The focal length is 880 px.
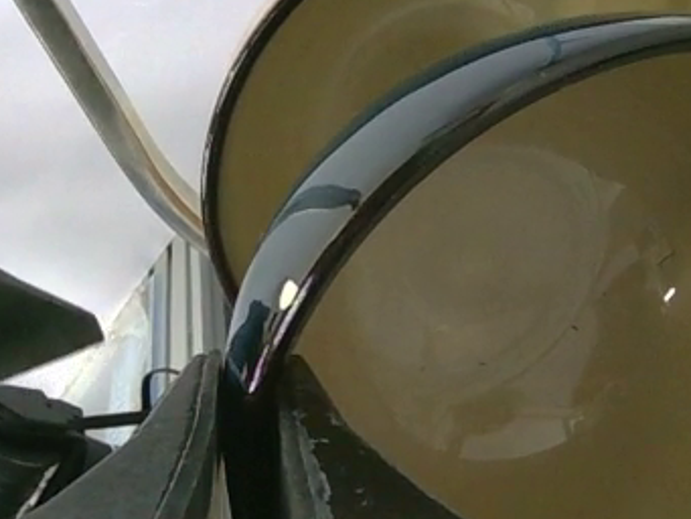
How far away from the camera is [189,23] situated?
0.638 meters

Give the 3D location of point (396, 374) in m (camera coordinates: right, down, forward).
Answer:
(0.009, 0.021, 0.163)

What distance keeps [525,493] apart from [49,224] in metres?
0.612

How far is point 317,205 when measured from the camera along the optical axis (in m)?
0.123

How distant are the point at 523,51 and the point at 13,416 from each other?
0.356m

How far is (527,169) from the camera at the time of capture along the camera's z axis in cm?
15.6

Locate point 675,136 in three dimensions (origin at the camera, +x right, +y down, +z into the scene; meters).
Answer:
(0.054, -0.020, 0.150)

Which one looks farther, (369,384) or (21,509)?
(21,509)

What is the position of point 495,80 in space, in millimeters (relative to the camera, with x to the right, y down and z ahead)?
(20, -24, 118)

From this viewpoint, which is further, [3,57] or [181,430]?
[3,57]

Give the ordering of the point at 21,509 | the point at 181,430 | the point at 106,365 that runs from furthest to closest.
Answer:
the point at 106,365
the point at 21,509
the point at 181,430

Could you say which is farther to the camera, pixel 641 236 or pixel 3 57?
pixel 3 57

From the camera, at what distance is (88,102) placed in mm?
237

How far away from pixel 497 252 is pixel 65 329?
23.0 cm

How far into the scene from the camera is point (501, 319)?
168 millimetres

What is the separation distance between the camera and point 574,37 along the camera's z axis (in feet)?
0.395

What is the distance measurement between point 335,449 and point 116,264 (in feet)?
2.229

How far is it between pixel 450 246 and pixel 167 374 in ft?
1.508

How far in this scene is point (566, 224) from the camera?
0.163m

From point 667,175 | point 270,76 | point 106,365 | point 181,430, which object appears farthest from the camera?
point 106,365

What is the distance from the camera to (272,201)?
19.6 cm

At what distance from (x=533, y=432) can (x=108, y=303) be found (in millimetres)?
642

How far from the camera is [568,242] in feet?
0.540
